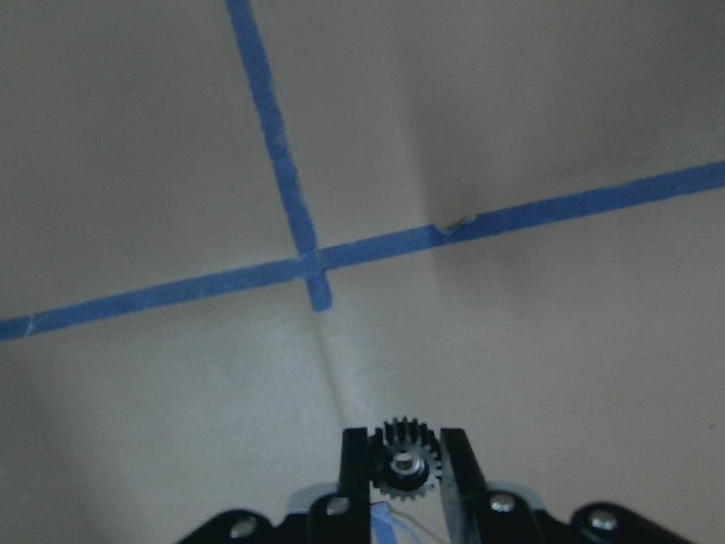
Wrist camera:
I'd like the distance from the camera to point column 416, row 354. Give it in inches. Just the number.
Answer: 9.1
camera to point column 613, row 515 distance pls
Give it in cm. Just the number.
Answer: 10.6
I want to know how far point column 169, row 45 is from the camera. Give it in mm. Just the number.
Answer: 206
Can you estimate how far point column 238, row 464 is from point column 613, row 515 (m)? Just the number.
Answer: 0.192
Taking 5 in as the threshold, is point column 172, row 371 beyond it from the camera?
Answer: yep
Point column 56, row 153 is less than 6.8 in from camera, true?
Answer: nope
